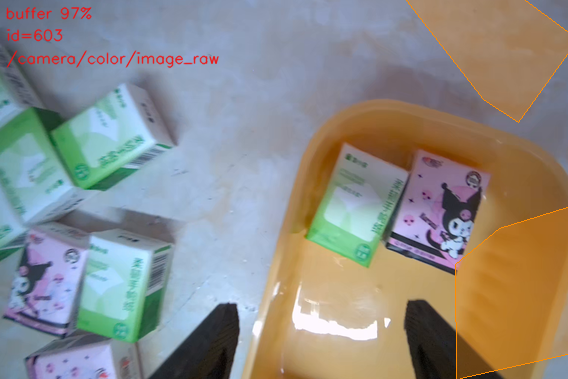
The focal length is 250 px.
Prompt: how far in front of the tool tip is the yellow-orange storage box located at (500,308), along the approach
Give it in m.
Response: 0.060

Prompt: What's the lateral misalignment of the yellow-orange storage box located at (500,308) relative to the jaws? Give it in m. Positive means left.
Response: -0.131

